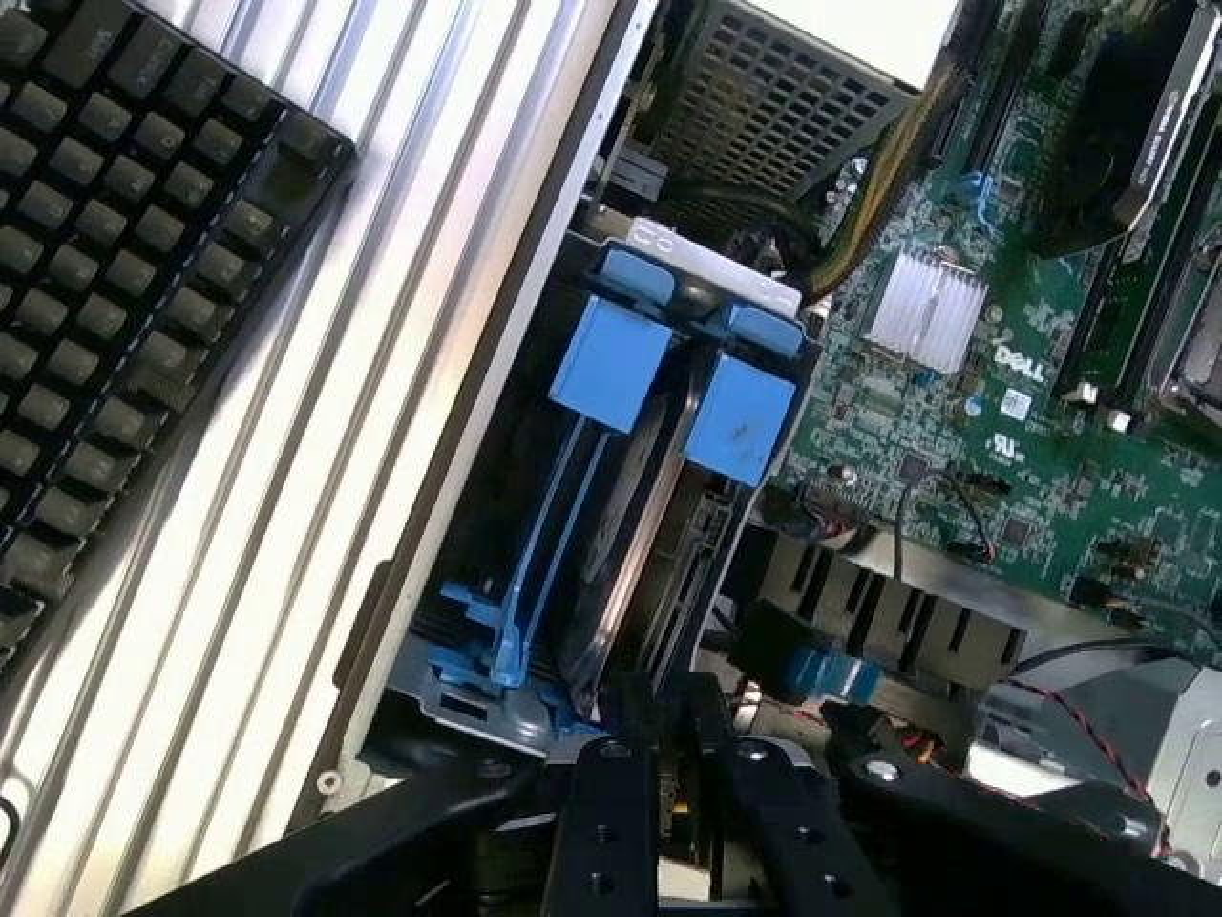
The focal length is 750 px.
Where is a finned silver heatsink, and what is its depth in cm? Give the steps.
Position in the image: (930, 300)
Edge pixels: (910, 359), (946, 262)
Size in pixels = sqrt((946 - 910)^2 + (359 - 262)^2) = 103 px
True size ≈ 4.5 cm
Distance from the camera = focal length * true size / size in pixels = 750 * 4.5 / 103 = 32.8 cm
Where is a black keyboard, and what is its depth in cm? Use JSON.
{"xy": [167, 186], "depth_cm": 27.3}
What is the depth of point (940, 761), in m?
0.249
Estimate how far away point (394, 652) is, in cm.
15.7
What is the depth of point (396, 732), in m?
0.176
